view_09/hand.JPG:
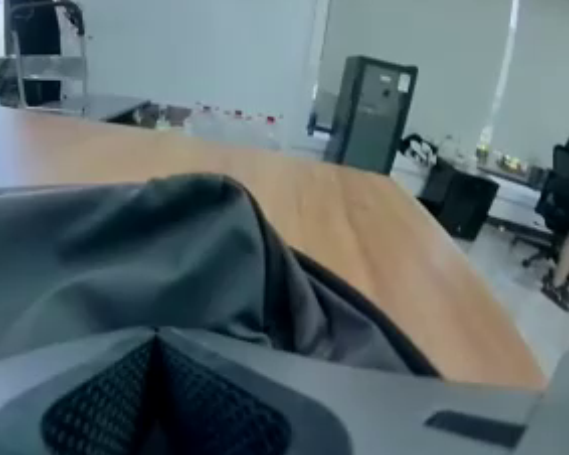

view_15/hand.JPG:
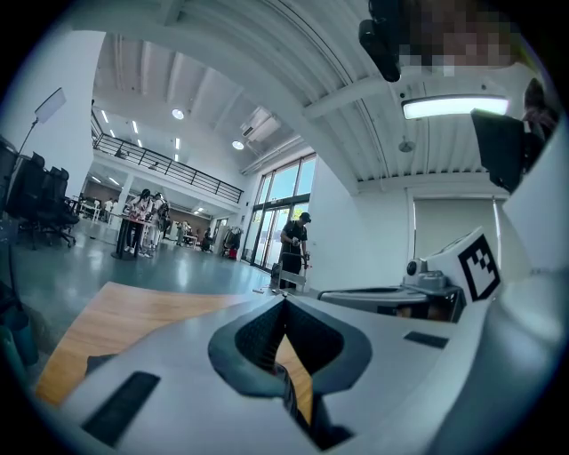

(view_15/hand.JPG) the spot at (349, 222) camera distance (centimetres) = 272
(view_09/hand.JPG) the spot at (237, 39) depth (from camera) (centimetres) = 216
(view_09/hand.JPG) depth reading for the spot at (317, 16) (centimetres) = 215
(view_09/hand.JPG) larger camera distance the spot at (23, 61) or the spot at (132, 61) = spot at (132, 61)
